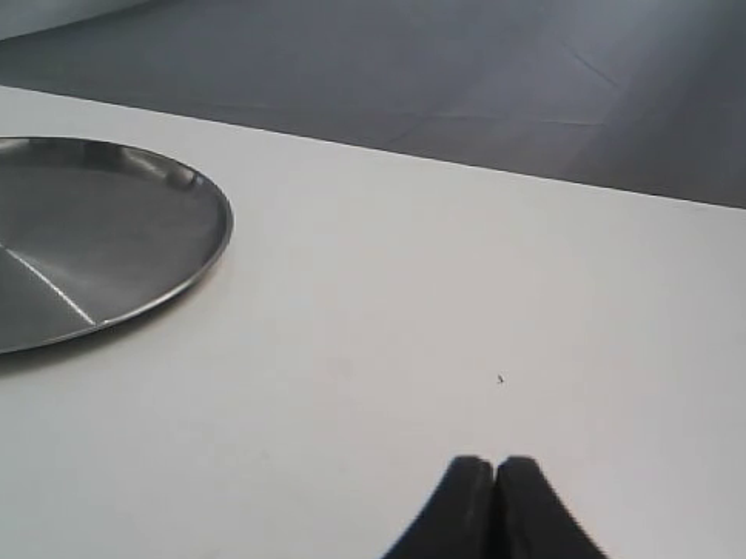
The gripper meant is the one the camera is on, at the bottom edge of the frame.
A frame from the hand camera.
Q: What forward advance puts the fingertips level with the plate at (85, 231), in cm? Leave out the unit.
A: 36.4
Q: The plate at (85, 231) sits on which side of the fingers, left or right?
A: left
